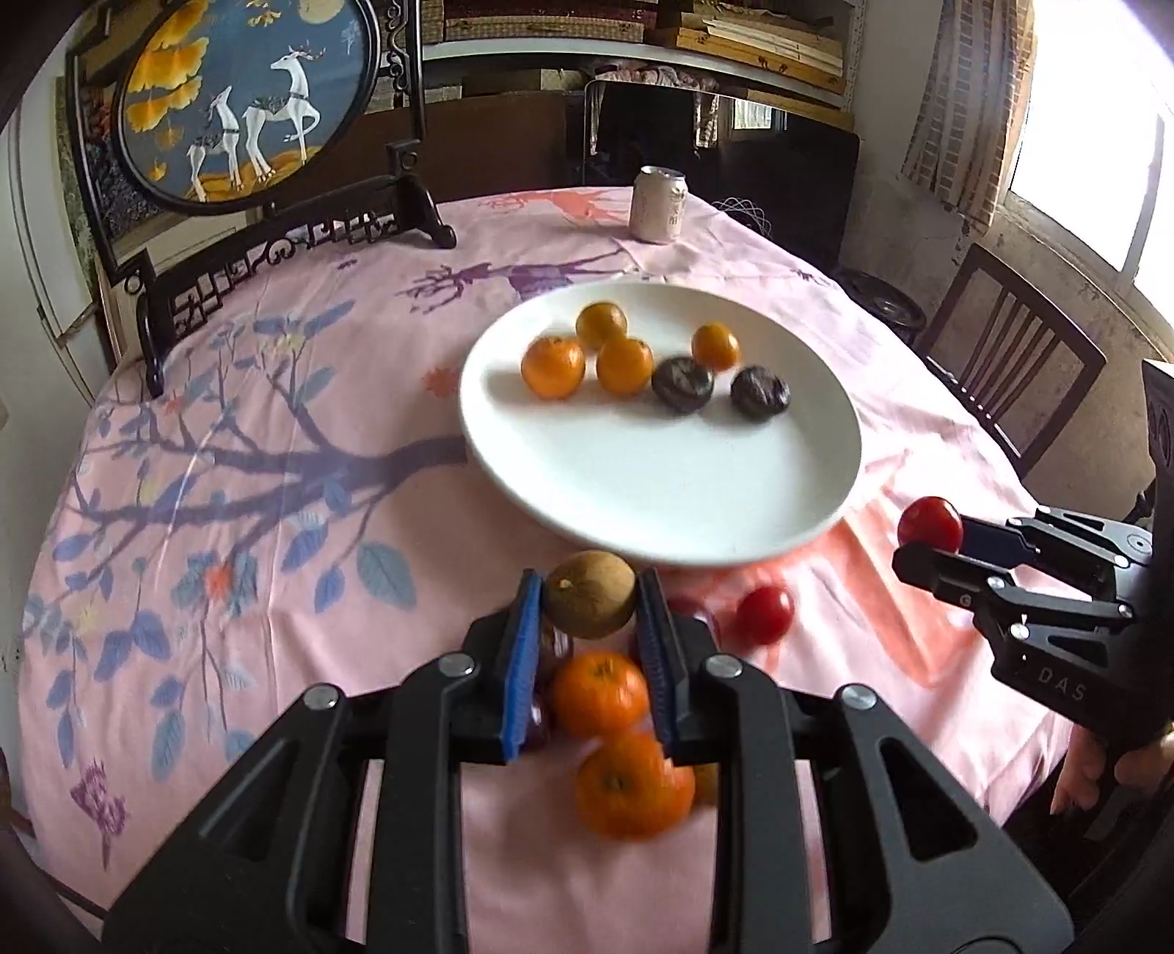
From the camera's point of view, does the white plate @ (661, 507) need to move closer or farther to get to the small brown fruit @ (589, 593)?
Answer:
closer
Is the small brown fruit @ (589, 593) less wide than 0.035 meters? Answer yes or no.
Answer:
yes
